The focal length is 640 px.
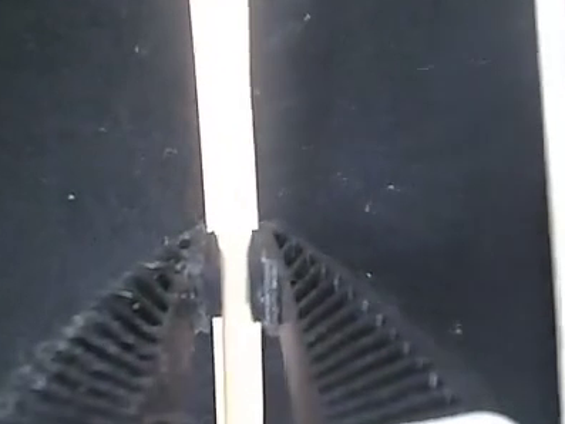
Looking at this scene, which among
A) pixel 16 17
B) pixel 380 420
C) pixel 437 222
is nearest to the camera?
pixel 380 420

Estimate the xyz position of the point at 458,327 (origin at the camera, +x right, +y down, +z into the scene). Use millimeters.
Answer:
(45, 30, 170)

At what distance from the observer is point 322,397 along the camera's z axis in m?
0.091

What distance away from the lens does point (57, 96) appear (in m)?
0.140

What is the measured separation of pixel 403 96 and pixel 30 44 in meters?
0.083

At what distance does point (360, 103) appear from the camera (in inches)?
5.81

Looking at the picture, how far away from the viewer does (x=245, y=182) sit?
0.151 metres

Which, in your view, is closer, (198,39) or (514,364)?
(198,39)

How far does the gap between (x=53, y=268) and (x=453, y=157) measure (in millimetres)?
98

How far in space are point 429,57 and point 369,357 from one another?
0.077 meters

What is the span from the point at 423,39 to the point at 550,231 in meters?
0.059

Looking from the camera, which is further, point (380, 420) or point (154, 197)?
point (154, 197)

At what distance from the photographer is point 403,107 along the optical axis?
0.489 feet

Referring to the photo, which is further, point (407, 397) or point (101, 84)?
point (101, 84)

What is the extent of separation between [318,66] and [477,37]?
0.037 meters

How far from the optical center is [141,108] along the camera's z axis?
14.3 cm

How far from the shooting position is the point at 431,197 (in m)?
0.157

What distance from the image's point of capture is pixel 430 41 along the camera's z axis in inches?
5.68

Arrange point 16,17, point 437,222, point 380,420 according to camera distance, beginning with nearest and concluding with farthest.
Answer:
1. point 380,420
2. point 16,17
3. point 437,222

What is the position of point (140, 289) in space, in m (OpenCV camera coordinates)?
(-0.024, 0.013, 0.111)

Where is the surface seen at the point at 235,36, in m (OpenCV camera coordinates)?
(-0.010, -0.039, 0.140)

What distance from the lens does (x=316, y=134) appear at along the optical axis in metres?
0.149
